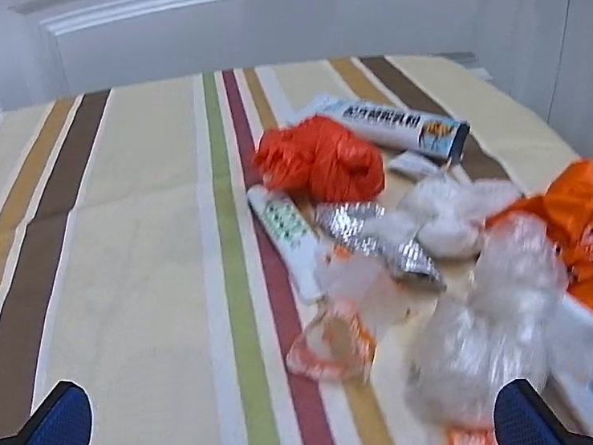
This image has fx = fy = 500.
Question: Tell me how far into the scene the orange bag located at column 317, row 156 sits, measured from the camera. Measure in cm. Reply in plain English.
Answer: The z-distance from the camera to the orange bag located at column 317, row 156 is 26.7 centimeters.

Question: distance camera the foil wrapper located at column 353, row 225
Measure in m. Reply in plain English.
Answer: From the lens, the foil wrapper located at column 353, row 225 is about 0.252 meters away.

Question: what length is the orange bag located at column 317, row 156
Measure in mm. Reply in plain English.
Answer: The true length of the orange bag located at column 317, row 156, not its pixel size, is 71 millimeters.

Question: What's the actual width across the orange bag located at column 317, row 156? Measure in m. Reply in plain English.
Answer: The span of the orange bag located at column 317, row 156 from edge to edge is 0.046 meters.

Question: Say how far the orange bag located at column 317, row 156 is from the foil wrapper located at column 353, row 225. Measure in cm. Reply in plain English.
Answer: In the real scene, the orange bag located at column 317, row 156 and the foil wrapper located at column 353, row 225 are separated by 4.5 centimeters, point to point.

